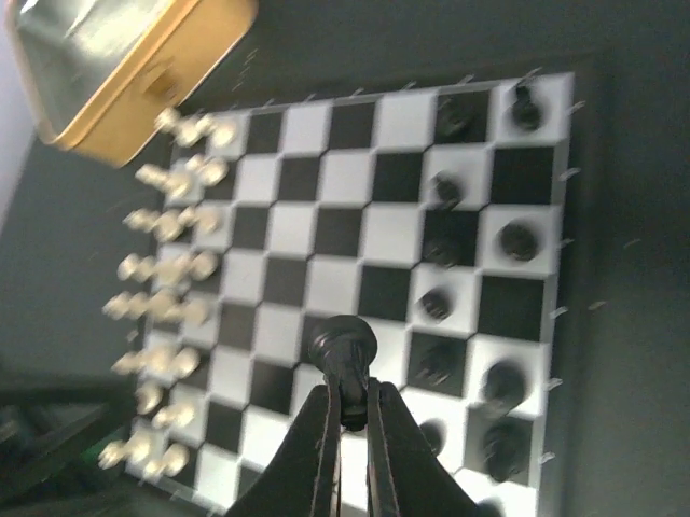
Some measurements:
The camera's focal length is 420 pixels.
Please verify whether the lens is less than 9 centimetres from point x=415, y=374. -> no
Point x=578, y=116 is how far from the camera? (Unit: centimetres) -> 19.5 centimetres
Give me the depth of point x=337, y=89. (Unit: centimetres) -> 25.7 centimetres
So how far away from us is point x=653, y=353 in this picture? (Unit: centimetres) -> 18.4 centimetres
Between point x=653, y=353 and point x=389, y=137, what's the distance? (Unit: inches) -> 6.5 inches
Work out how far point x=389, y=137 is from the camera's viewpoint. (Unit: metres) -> 0.236 metres
